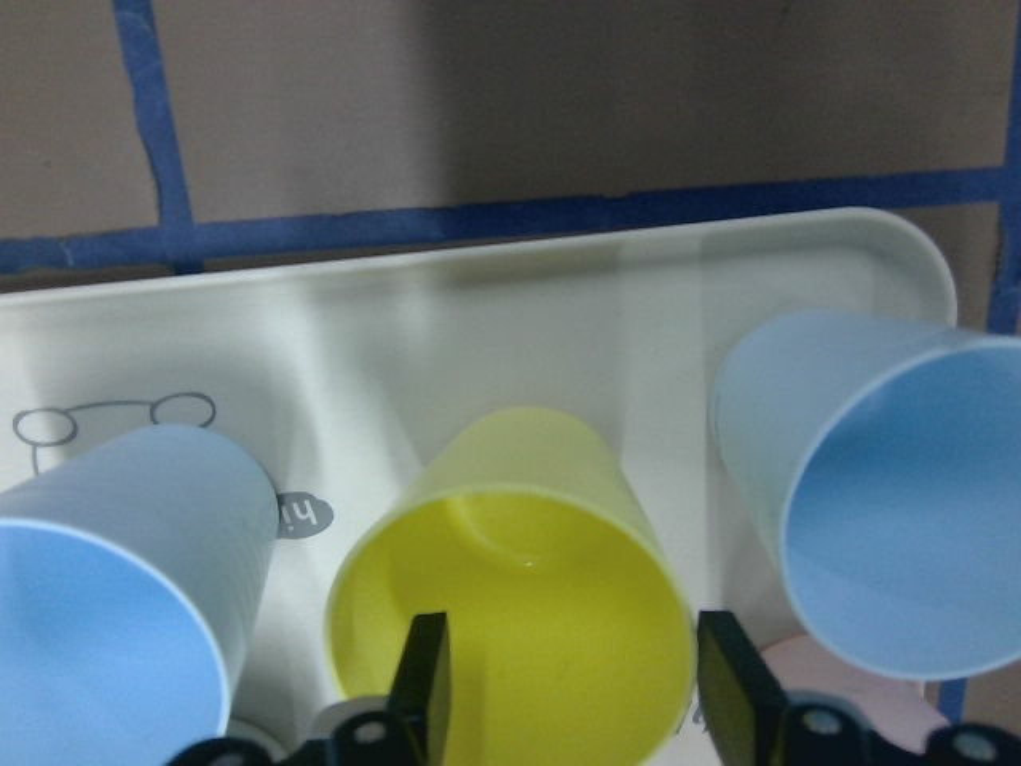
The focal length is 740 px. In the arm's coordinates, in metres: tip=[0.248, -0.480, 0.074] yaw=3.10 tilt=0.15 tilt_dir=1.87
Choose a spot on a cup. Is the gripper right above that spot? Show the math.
Cup: at (522, 538)
Going straight down, the gripper lands at: (546, 522)
Gap right in the picture ≈ -0.007 m
Gap up in the picture ≈ -0.005 m
Picture right, in the arm's axes = (cos(yaw), sin(yaw)) = (cos(3.10), sin(3.10)) = (-0.999, 0.042)
Picture up, in the arm's axes = (-sin(yaw), cos(yaw)) = (-0.042, -0.999)
Move = gap right × picture right + gap up × picture up = -0.007 × (-0.999, 0.042) + (-0.005) × (-0.042, -0.999) = (0.007, 0.005) m
New position = tip + move = (0.248, -0.480) + (0.007, 0.005) = (0.255, -0.475) m
Distance to move = √(0.007² + 0.005²) = 0.009 m
Lined up (within 0.02 m)? 0.009 < 0.02, so yes
